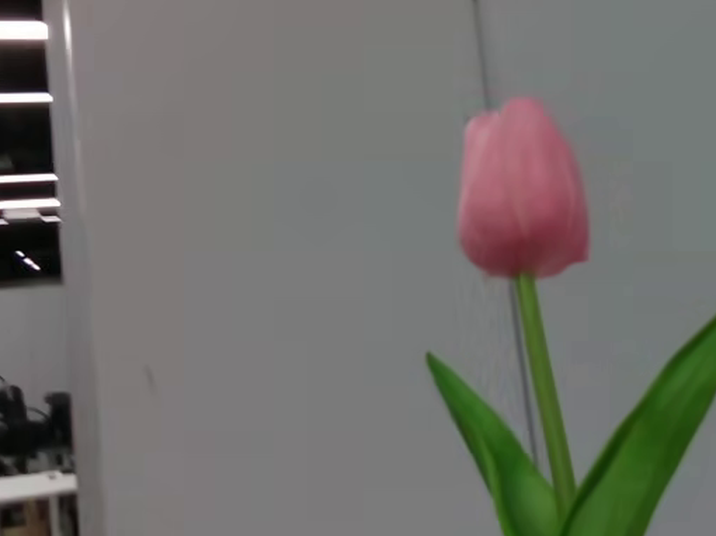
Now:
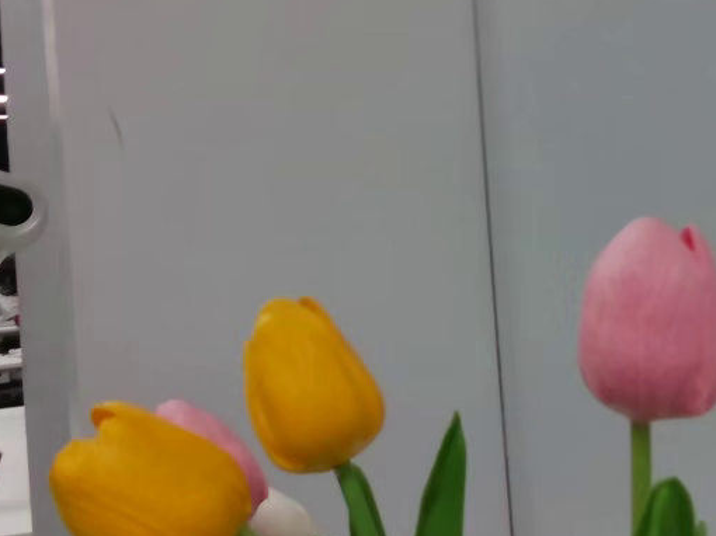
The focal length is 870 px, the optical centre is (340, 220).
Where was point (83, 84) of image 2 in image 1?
[117, 335]
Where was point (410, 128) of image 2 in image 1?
[444, 345]
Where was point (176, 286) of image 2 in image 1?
[210, 531]
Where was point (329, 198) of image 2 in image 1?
[364, 425]
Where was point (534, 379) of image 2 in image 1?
out of view
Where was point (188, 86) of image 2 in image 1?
[220, 325]
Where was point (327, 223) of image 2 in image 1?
[363, 451]
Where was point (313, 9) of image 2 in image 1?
[341, 236]
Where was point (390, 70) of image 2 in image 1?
[422, 289]
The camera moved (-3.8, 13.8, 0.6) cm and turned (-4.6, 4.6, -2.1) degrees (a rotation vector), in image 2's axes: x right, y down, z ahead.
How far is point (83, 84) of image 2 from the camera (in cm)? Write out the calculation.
In image 1: (117, 335)
Lens distortion: small
Corrected for the turn = (117, 335) rotated by (4.6, -4.6, 2.1) degrees = (40, 257)
Parallax in y = 257 - 84 = 173 px
Pixels from centre = 257 - 220 = 37 px
Depth = (focal length * move down - pixels from centre * move ahead) / parallax = (870 * 13.8 - 37 * 0.6) / 173 = (12006 - 22.2) / 173 = 11983.8 / 173 = 69.3 cm
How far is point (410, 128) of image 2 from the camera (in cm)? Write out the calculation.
In image 1: (444, 345)
Lens distortion: small
Corrected for the turn = (444, 345) rotated by (4.6, -4.6, 2.1) degrees = (370, 276)
Parallax in y = 276 - 128 = 148 px
Pixels from centre = 276 - 220 = 56 px
Depth = (focal length * move down - pixels from centre * move ahead) / parallax = (870 * 13.8 - 56 * 0.6) / 148 = (12006 - 33.6) / 148 = 11972.4 / 148 = 80.9 cm
